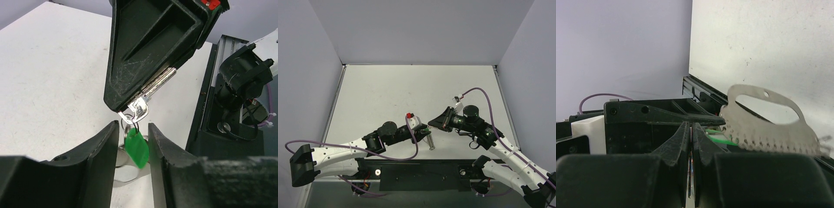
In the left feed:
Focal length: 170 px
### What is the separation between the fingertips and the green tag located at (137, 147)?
Something like 1.9 centimeters.

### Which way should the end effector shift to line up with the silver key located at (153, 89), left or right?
For the silver key located at (153, 89), it's right.

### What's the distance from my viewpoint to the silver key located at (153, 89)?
12.6 centimeters, roughly.

